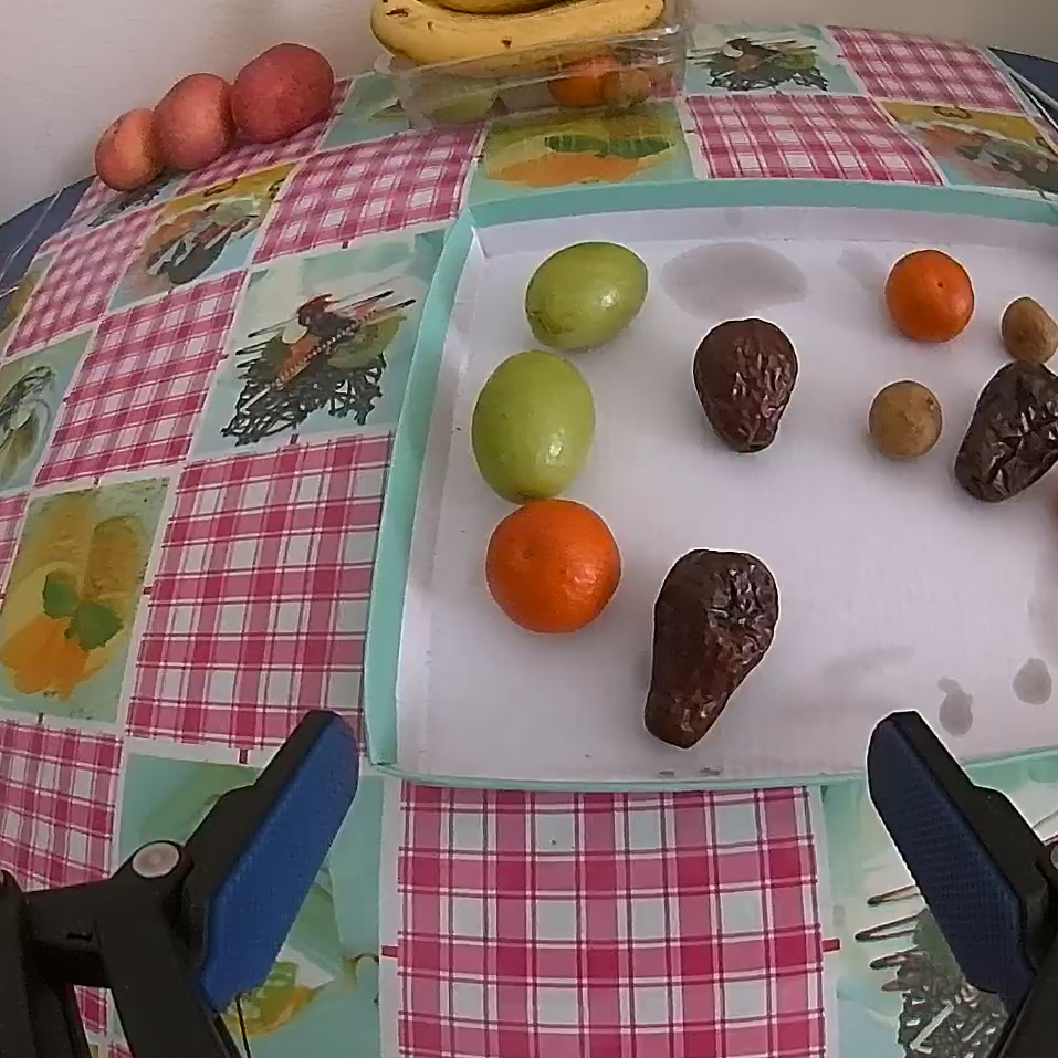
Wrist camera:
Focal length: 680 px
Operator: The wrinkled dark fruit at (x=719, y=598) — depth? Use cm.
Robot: Around 17.1 cm.
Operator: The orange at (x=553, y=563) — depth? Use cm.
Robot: Around 18.0 cm.
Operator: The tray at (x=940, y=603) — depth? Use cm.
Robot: Around 19.2 cm.
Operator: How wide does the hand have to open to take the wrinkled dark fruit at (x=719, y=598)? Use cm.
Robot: The wrinkled dark fruit at (x=719, y=598): about 2.9 cm.
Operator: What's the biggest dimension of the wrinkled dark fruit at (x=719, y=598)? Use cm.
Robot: 4.9 cm or so.
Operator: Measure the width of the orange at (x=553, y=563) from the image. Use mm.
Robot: About 37 mm, judging by the image.
